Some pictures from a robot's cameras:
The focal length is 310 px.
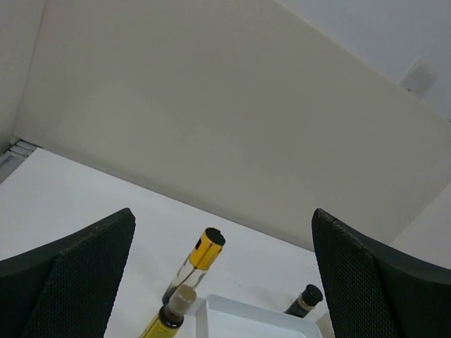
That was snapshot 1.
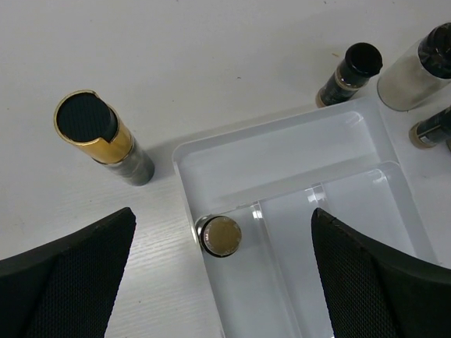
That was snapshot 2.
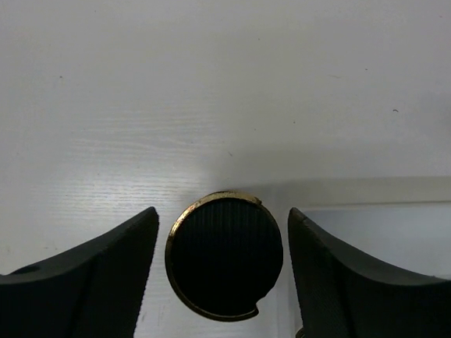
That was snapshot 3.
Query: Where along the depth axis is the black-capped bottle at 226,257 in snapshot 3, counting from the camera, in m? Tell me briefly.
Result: 0.099 meters, roughly.
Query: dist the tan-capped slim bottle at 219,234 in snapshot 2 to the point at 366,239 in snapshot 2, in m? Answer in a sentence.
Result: The distance is about 0.136 meters.
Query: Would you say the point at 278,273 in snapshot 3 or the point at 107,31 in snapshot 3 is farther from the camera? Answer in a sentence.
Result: That's the point at 107,31 in snapshot 3.
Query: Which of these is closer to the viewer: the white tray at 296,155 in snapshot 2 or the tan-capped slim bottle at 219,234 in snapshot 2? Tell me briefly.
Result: The tan-capped slim bottle, I think.
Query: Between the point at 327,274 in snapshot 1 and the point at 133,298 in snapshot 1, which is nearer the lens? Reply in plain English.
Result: The point at 327,274 in snapshot 1, by the look of it.
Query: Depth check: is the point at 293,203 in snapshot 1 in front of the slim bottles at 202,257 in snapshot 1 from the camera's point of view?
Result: Nope.
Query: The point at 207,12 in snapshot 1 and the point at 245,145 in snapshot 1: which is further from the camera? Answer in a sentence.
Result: The point at 245,145 in snapshot 1 sits farther back.
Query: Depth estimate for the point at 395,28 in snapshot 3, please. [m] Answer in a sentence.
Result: It's about 0.284 meters away.
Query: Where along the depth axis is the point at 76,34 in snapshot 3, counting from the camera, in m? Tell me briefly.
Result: About 0.276 meters.
